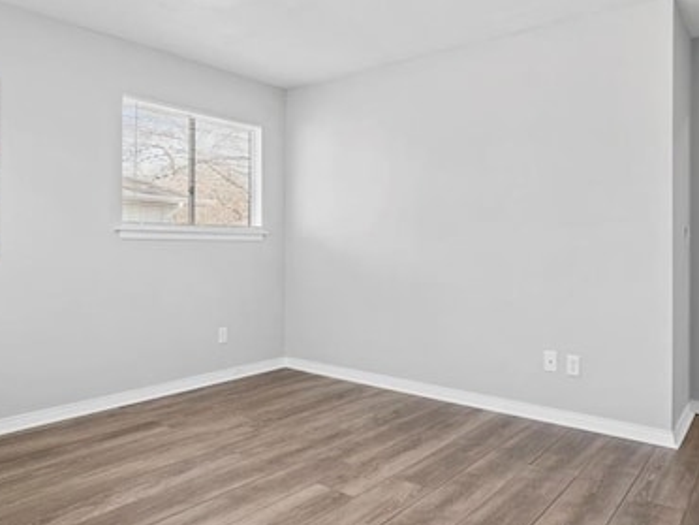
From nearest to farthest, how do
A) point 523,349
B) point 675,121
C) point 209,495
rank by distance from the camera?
point 209,495 → point 675,121 → point 523,349

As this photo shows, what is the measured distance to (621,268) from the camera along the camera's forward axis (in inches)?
127

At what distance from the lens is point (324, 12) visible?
130 inches

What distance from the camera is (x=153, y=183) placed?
4.17 meters

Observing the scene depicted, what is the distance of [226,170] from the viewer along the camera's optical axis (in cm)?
468

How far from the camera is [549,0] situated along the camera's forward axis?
10.2ft

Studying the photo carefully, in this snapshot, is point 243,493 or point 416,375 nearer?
point 243,493

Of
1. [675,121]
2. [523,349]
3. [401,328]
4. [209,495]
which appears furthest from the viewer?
[401,328]

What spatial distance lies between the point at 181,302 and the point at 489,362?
2299 millimetres

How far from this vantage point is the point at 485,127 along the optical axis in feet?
12.3

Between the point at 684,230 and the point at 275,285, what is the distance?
3.19 meters

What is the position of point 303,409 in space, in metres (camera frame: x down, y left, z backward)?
(0.98, 0.30, -3.78)

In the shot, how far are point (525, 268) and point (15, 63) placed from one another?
11.0ft

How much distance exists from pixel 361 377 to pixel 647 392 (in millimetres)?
2126

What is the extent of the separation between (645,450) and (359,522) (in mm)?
1724

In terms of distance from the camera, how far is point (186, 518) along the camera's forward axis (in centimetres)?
229

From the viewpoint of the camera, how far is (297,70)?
4.46 meters

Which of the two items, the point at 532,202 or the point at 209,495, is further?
the point at 532,202

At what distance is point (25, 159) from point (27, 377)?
1.30 metres

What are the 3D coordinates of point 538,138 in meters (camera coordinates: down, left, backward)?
(-0.80, -1.22, -3.52)

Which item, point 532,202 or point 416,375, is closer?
point 532,202

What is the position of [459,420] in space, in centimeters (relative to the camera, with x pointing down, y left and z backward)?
(100, -70, -354)

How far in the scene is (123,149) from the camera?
153 inches
